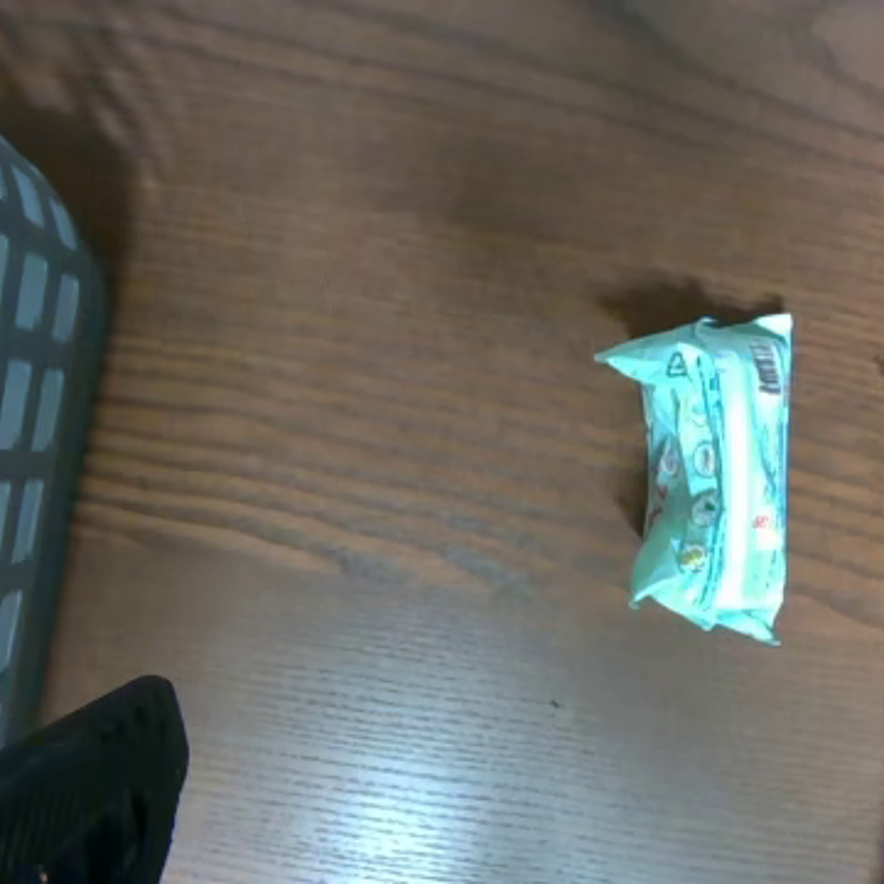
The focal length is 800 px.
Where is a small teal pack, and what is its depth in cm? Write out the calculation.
Location: (710, 369)
Edge pixels: (687, 617), (695, 323)
Apparent size = sqrt((695 - 687)^2 + (617 - 323)^2) = 294 px
True size: about 10.6 cm
Depth = focal length * true size / apparent size = 800 * 10.6 / 294 = 28.8 cm
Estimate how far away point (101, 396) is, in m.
0.310
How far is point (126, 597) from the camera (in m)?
0.306
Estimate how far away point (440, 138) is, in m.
0.324
